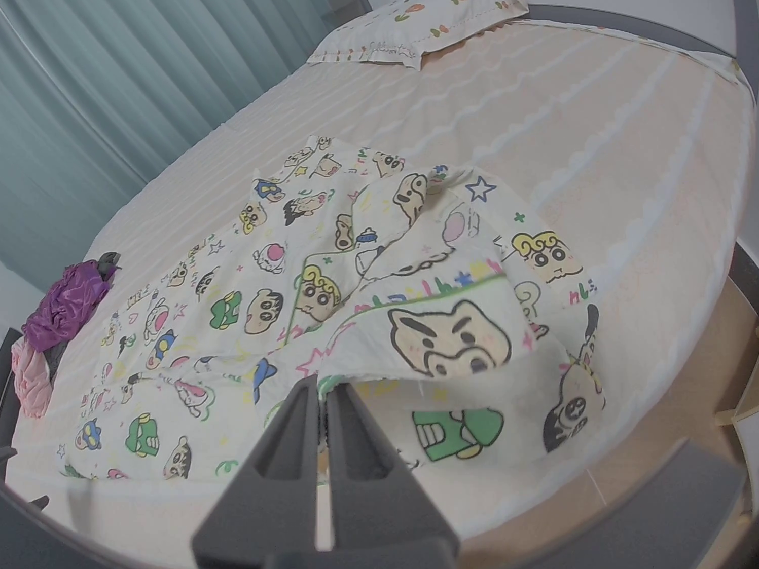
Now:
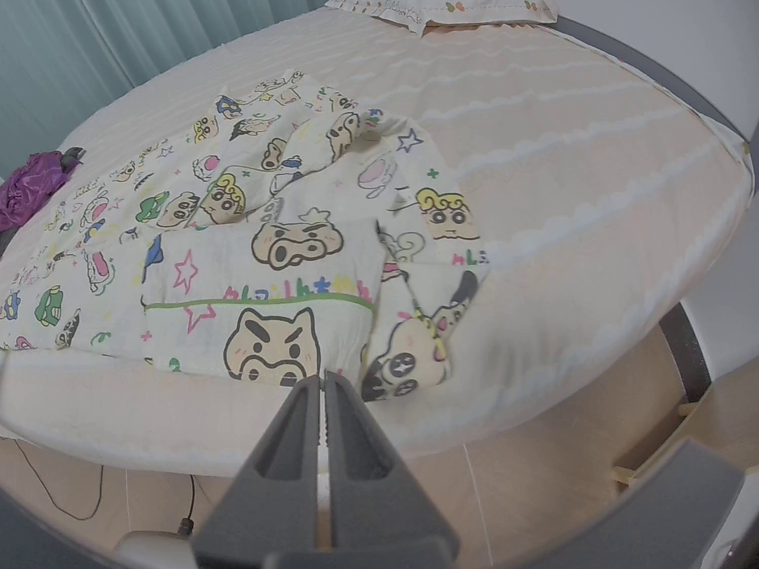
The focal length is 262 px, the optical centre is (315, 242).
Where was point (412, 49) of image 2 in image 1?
[421, 86]
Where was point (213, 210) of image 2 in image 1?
[311, 308]
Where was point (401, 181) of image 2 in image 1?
[491, 232]
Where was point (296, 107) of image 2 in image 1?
[343, 176]
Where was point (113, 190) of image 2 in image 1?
[170, 296]
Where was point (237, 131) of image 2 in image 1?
[291, 214]
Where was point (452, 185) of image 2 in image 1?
[539, 223]
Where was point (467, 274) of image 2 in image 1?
[590, 308]
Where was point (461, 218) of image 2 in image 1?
[561, 254]
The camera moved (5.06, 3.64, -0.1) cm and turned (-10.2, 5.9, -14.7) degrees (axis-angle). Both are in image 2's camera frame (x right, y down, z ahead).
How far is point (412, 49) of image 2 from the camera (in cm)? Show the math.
Match in image 1: (421, 86)
Lens distortion: too large to triangulate
Estimated depth: about 35.5 cm
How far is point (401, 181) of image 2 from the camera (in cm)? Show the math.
Match in image 1: (491, 232)
Lens distortion: too large to triangulate
Estimated depth: about 18.4 cm
